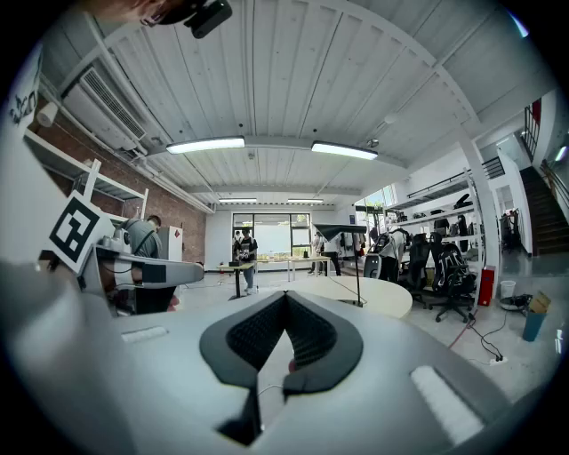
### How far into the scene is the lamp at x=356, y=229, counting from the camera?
0.6 m

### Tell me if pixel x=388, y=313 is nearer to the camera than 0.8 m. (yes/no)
yes

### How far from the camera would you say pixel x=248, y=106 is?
1.2 m

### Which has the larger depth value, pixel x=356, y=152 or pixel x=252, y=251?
pixel x=252, y=251

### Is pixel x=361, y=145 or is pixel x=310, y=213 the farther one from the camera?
pixel x=310, y=213

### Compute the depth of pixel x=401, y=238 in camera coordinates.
1.4 m

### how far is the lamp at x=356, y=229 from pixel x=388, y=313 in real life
0.4 m

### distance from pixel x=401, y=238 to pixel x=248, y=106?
2.5 m

